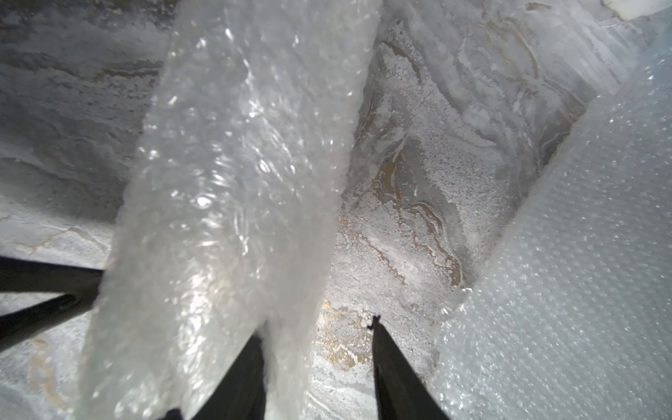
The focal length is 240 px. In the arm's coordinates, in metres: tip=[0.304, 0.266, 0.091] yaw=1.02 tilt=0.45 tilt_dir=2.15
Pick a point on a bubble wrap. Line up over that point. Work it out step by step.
Bubble wrap: pixel (556, 343)
Where the gripper would land: (306, 272)
Error right in the picture ≈ 0.240 m
Error up in the picture ≈ -0.077 m
Picture right, in the arm's axes = (cos(yaw), sin(yaw)) = (cos(1.02), sin(1.02)) = (0.523, 0.852)
Picture up, in the arm's axes = (-sin(yaw), cos(yaw)) = (-0.852, 0.523)
Move = error right * picture right + error up * picture up = 0.240 * (0.523, 0.852) + (-0.077) * (-0.852, 0.523) = (0.191, 0.164) m
New position = tip + move = (0.304, 0.266) + (0.191, 0.164) = (0.495, 0.430) m
Distance to move = sqrt(0.191^2 + 0.164^2) = 0.252 m
Lined up already (within 0.02 m)? 0.252 >= 0.02, so no
